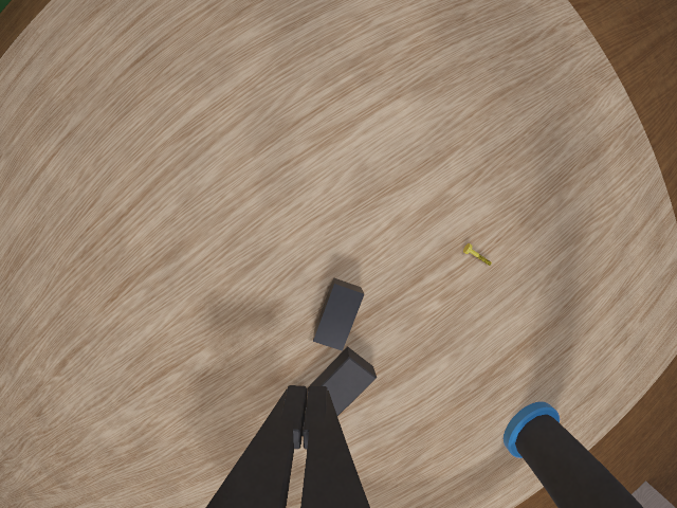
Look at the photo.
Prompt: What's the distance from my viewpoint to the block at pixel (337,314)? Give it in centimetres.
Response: Approximately 33.1 cm

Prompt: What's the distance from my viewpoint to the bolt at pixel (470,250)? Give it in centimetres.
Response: Approximately 35.0 cm

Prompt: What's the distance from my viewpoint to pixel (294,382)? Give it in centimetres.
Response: Approximately 37.2 cm

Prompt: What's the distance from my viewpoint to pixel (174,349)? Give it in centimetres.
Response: Approximately 36.3 cm

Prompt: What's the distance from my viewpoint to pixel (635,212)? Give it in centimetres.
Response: Approximately 36.7 cm

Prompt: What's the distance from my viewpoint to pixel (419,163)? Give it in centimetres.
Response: Approximately 35.0 cm

